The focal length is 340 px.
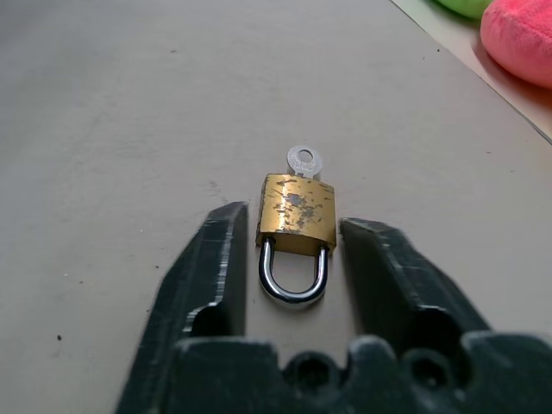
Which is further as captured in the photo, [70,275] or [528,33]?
[528,33]

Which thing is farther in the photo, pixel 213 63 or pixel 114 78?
pixel 213 63

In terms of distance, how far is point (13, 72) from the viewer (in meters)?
0.128

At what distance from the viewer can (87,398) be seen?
0.241 feet

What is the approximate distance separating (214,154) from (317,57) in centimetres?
9.7

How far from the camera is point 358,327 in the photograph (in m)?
0.095

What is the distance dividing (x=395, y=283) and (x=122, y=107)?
0.379ft

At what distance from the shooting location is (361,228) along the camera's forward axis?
97 mm

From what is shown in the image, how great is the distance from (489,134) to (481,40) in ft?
0.288

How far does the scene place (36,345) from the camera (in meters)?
0.077

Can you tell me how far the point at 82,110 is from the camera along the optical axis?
12.5 centimetres

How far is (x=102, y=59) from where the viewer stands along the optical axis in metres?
0.145

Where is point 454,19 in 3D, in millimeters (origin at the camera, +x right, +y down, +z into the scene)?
(137, -140, 253)

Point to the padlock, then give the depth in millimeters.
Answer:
(295, 213), 107 millimeters

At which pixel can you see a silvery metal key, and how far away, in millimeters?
[304, 161], 127 millimeters

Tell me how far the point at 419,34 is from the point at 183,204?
0.713 ft

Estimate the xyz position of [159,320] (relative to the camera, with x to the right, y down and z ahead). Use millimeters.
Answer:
(-21, 22, 65)

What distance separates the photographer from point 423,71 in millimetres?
202

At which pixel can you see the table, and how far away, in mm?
[129,129], 124 mm

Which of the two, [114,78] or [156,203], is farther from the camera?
[114,78]
